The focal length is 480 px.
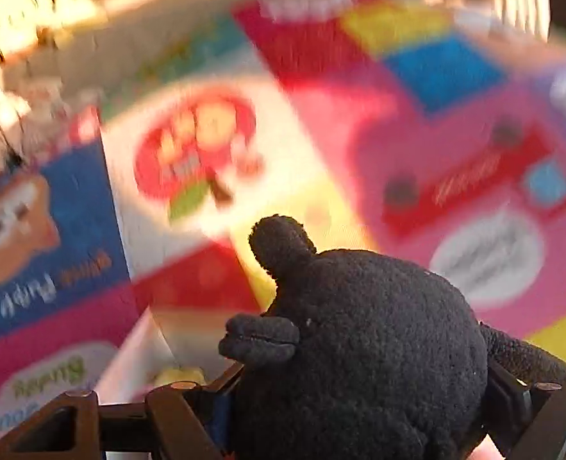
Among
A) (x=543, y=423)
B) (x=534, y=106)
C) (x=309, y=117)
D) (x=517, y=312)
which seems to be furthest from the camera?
(x=309, y=117)

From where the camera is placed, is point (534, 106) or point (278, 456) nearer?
point (278, 456)

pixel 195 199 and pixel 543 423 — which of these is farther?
pixel 195 199

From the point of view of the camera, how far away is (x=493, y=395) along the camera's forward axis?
0.318 feet

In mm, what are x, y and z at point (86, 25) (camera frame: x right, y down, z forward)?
(-589, -584, 1216)

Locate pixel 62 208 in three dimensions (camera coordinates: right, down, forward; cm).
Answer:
(-23.0, -2.4, 45.9)

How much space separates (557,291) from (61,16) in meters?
1.44

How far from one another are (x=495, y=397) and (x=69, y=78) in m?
1.41

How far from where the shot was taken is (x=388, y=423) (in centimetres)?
8.7

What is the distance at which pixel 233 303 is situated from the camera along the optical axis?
0.37m

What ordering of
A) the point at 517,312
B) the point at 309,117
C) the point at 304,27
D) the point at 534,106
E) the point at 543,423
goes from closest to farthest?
the point at 543,423
the point at 517,312
the point at 534,106
the point at 309,117
the point at 304,27

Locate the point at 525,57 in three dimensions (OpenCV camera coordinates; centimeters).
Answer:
(22.7, -17.1, 39.8)

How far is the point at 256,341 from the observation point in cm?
9.7

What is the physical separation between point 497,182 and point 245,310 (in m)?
0.22

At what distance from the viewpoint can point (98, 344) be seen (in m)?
0.37

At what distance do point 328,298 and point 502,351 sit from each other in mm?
49

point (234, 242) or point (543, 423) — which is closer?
point (543, 423)

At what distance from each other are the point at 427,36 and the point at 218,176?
24.9cm

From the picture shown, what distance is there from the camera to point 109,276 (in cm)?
40.7

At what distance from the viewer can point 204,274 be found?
387mm

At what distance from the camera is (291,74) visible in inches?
18.09

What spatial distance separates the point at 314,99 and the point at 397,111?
0.08 metres

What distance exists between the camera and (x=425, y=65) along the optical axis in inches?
16.51
